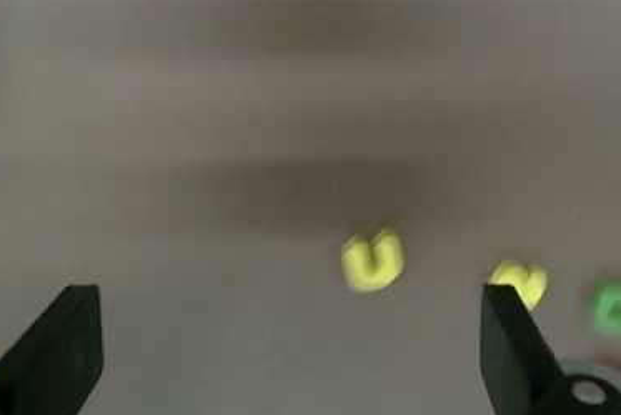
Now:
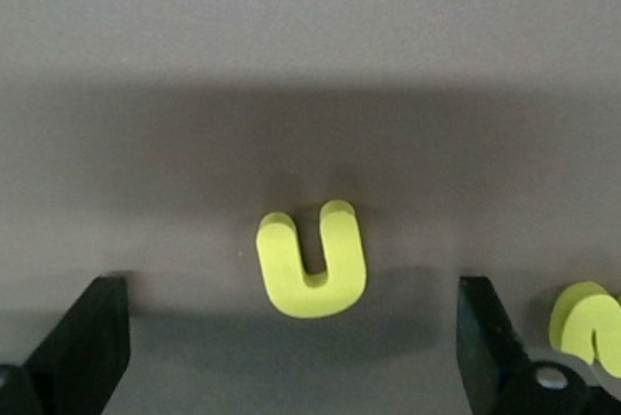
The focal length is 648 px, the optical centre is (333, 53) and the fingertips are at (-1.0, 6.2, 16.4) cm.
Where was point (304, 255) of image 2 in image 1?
[368, 260]
